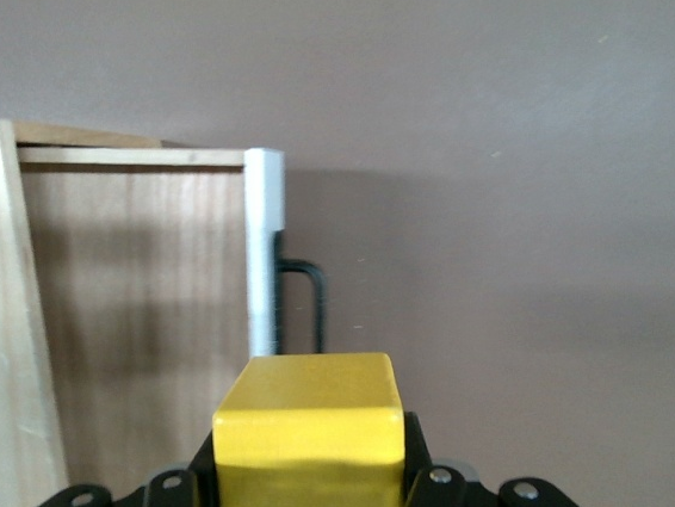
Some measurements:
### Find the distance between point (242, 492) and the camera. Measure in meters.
0.120m

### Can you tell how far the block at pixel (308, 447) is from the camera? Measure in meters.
0.118m

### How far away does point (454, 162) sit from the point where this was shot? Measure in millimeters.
439mm

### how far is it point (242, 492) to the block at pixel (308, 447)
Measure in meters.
0.022m

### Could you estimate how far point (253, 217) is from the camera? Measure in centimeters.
27.5cm

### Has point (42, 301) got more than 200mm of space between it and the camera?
Yes

